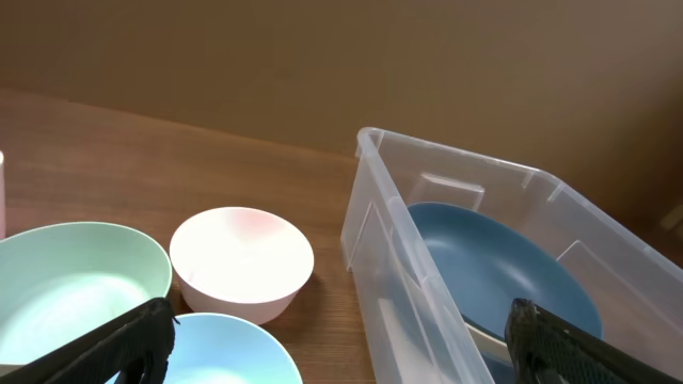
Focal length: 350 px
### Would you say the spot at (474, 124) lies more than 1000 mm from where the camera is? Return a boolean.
False

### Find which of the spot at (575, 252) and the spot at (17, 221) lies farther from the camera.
spot at (575, 252)

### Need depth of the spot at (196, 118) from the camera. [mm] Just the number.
569

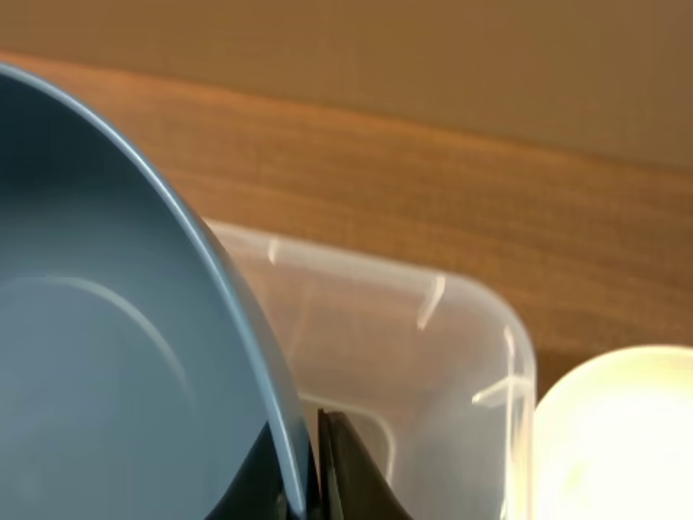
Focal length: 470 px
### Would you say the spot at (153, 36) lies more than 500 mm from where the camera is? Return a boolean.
False

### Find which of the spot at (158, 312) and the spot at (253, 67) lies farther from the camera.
spot at (253, 67)

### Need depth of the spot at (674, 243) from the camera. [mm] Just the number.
356

